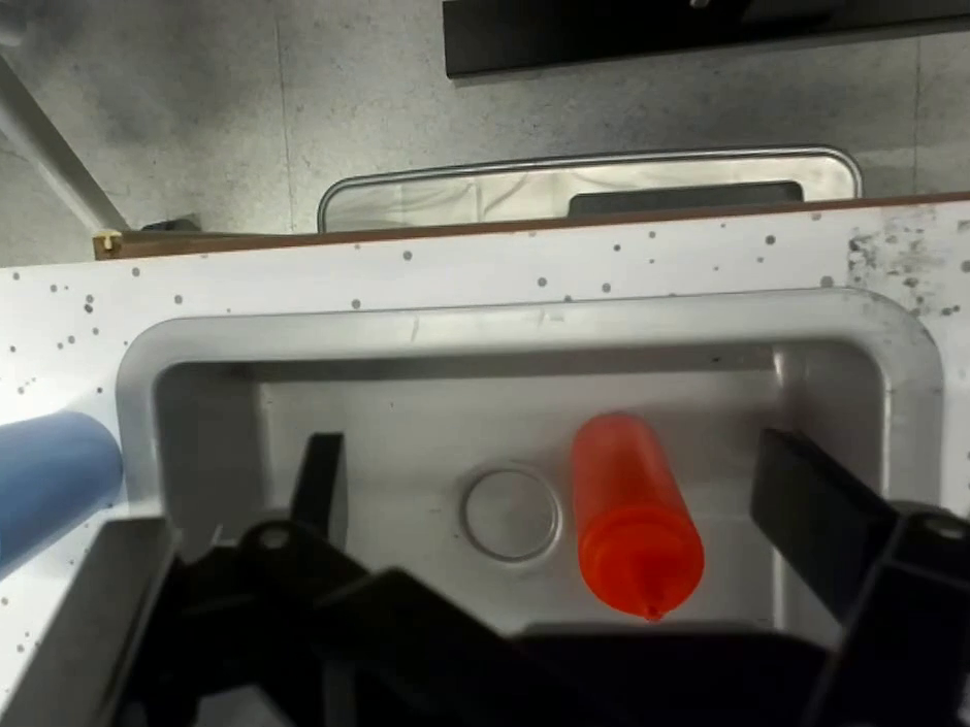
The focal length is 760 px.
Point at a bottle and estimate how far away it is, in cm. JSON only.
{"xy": [638, 537], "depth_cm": 18.4}
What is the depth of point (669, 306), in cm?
20.4
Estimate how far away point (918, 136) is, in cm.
67.3
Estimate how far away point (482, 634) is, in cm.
8.7
